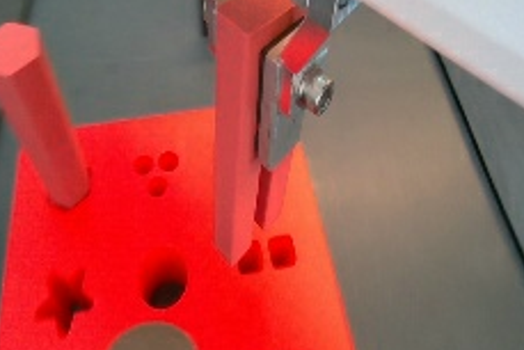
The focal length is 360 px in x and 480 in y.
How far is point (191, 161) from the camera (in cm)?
29.2
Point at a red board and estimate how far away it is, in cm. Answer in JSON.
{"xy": [85, 275], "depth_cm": 24.9}
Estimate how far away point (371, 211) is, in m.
0.341
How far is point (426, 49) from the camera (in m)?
0.442
